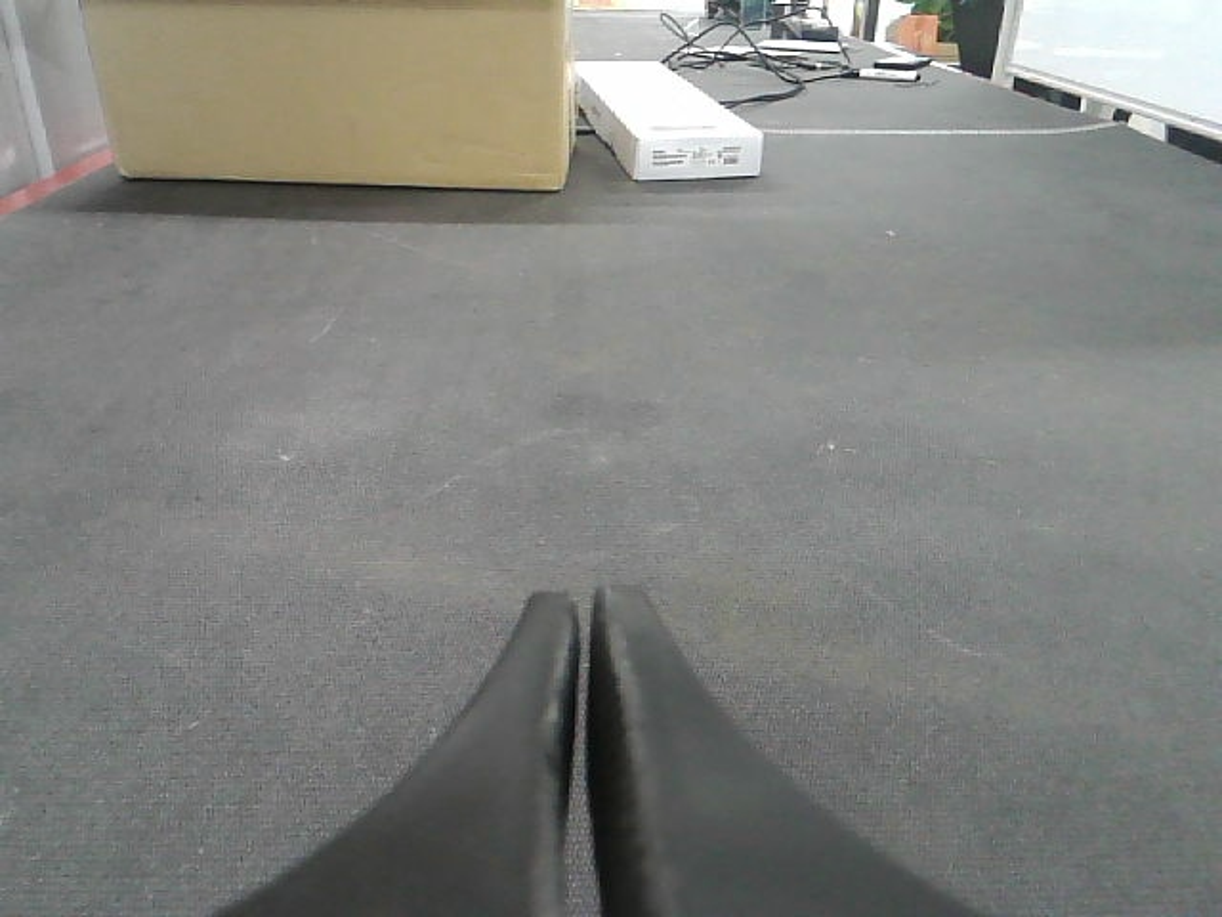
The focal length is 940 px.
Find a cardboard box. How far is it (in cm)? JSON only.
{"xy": [335, 86], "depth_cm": 92.1}
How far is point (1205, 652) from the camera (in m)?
0.354
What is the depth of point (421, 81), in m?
0.918
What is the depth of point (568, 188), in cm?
98.2
